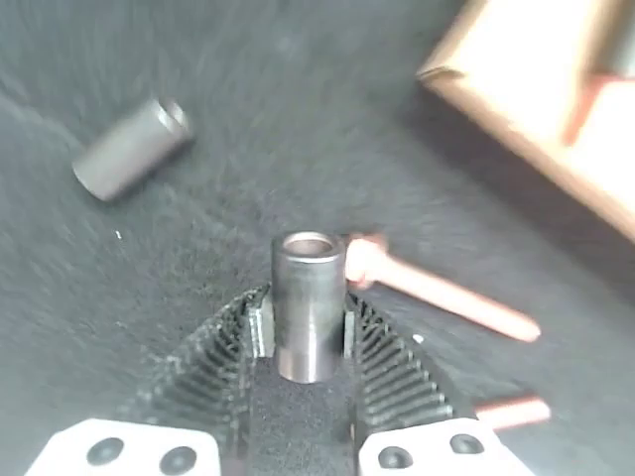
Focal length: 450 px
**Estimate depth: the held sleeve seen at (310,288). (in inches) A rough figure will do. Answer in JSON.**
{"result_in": 4}

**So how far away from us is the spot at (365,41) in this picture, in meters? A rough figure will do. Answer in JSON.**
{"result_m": 0.15}

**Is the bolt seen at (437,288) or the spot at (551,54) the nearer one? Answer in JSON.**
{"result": "spot at (551,54)"}

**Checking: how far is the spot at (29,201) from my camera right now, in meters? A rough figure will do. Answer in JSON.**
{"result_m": 0.18}

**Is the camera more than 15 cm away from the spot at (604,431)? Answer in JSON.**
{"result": true}

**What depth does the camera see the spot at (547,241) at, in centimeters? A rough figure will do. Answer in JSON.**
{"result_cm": 17}

